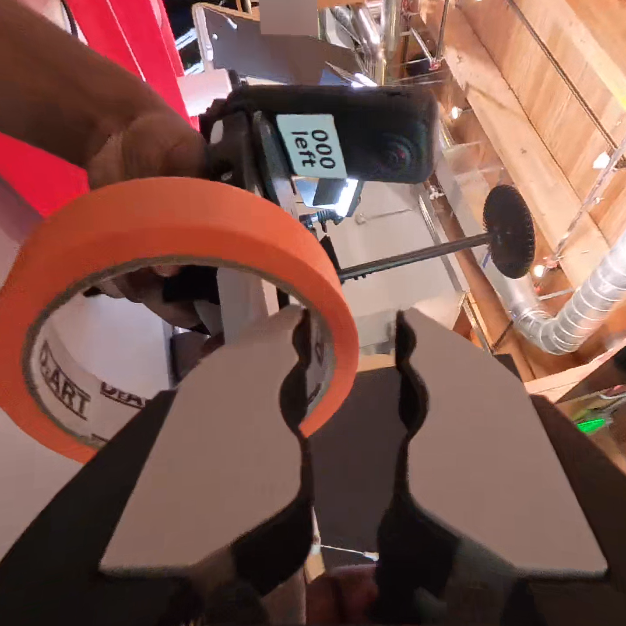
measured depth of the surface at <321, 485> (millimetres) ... 655
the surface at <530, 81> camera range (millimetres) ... 4132
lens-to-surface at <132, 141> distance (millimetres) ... 227
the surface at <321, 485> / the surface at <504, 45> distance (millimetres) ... 4972
